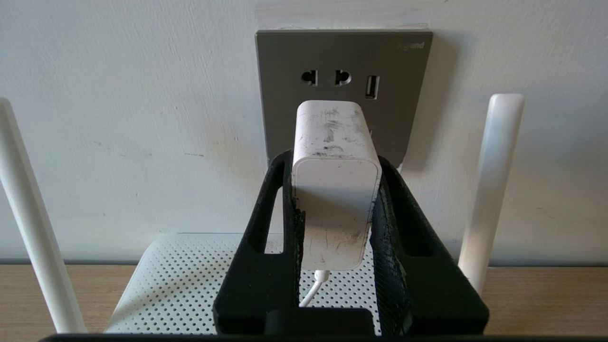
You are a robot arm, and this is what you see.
**Compare the depth of the adapter and the dark grey wall socket; which is closer to the camera?**
adapter

**Would a ruler show the adapter as wider than 10 mm? Write 1 for yes and 0 for no.**
1

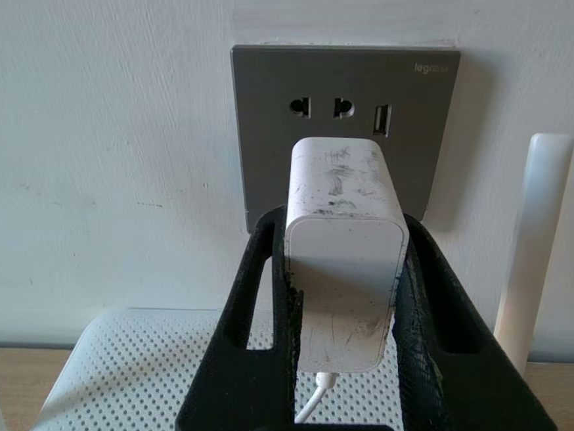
**Compare the depth of the adapter and the router; which is closer to the camera?**
adapter

